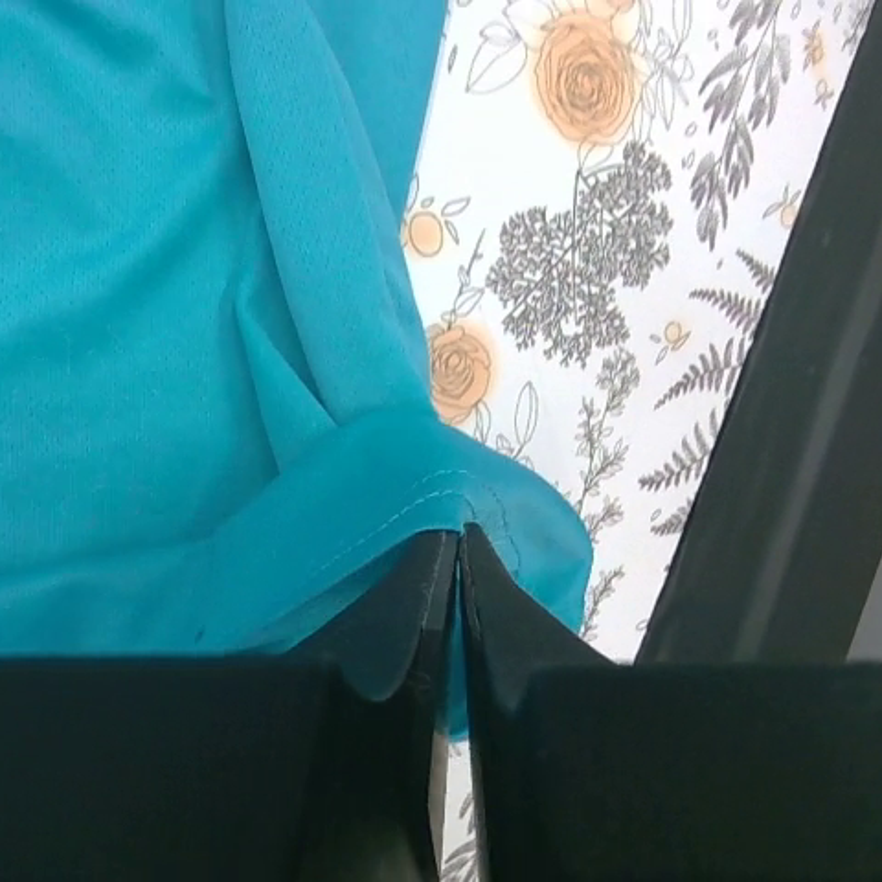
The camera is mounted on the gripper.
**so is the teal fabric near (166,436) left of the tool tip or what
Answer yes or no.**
yes

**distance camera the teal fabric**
0.191m

